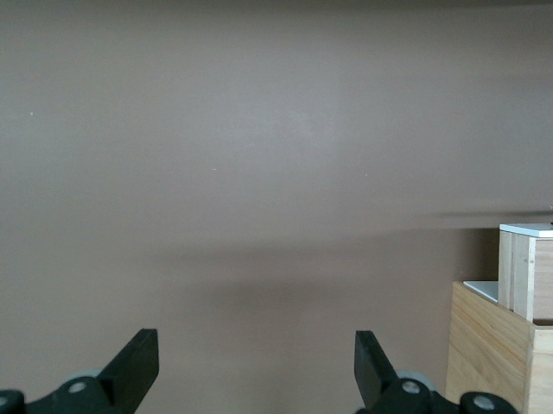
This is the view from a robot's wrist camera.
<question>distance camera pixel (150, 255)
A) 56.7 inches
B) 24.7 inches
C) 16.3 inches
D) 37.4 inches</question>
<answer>B)</answer>
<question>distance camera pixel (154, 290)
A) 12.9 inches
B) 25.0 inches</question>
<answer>B)</answer>
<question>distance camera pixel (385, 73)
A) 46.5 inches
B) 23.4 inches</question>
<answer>B)</answer>
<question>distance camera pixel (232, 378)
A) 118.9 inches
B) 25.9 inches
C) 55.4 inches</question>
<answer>B)</answer>
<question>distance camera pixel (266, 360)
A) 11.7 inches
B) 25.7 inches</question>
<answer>B)</answer>
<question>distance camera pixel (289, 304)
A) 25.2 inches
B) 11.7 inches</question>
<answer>A)</answer>
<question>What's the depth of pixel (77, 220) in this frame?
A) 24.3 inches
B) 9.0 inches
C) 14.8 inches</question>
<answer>A)</answer>
